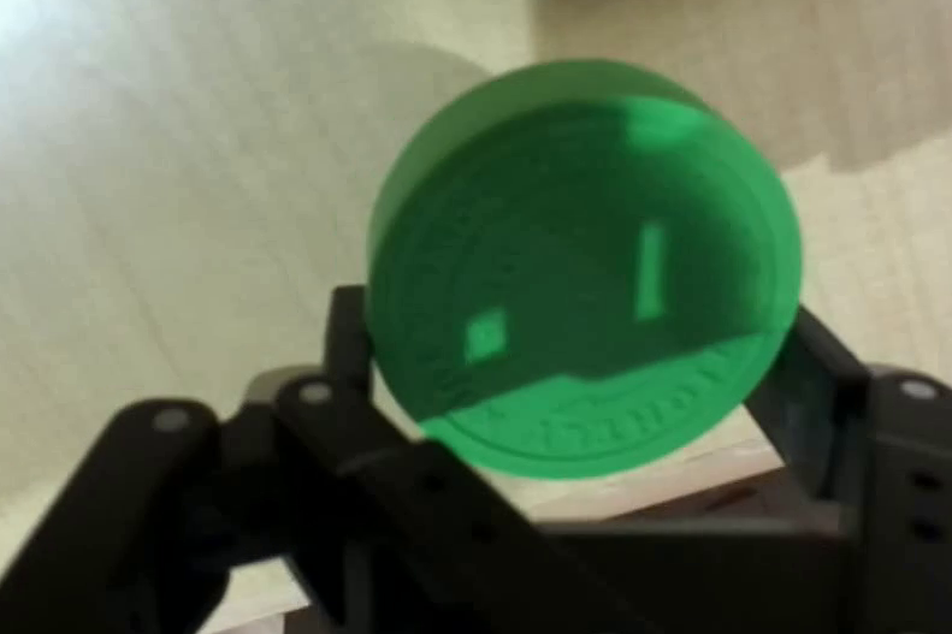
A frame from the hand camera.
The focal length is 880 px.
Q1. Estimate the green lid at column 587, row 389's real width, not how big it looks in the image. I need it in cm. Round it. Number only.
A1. 7

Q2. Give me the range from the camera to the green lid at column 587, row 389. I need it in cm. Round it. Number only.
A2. 15

